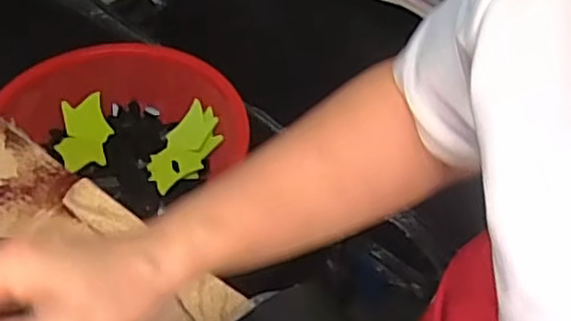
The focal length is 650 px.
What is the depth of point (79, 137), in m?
1.045
